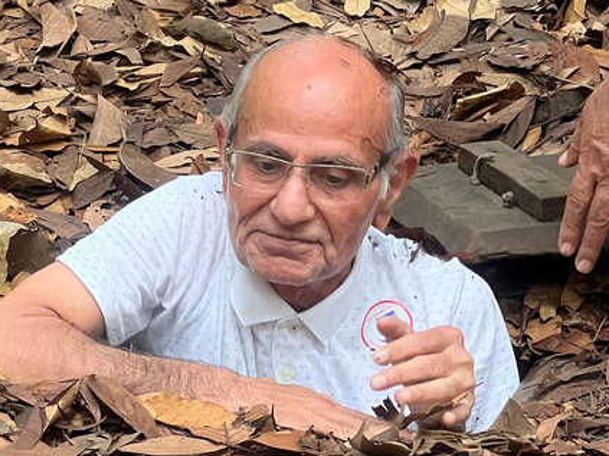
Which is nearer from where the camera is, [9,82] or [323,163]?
[323,163]

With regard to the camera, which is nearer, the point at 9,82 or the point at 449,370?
the point at 449,370

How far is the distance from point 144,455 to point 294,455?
1.07ft

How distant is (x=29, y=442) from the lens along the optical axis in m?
2.84

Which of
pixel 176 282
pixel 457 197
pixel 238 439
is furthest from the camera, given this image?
pixel 457 197

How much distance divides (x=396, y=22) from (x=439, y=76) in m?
0.44

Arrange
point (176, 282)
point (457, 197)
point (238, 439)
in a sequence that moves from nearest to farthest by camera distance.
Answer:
point (238, 439) → point (176, 282) → point (457, 197)

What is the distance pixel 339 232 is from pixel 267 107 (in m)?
0.37

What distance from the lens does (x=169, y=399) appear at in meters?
3.03

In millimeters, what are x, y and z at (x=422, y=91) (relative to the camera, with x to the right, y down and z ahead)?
(459, -530, 5099)

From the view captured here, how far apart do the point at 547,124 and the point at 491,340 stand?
152 cm

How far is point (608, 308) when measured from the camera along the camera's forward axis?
13.8 ft

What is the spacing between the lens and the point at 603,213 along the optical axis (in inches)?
156

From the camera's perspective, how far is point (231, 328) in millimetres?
3603

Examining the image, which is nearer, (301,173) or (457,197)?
(301,173)

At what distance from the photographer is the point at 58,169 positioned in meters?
4.55

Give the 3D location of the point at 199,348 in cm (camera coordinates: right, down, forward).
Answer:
(-29, 34, 364)

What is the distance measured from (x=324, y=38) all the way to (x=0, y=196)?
4.28ft

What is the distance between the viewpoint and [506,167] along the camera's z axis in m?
4.43

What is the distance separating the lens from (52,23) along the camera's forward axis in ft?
17.0

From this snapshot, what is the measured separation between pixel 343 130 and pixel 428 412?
2.47 feet

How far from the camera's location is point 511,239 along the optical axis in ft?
13.6

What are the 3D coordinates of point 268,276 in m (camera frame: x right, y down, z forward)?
(-0.09, 0.13, 3.41)
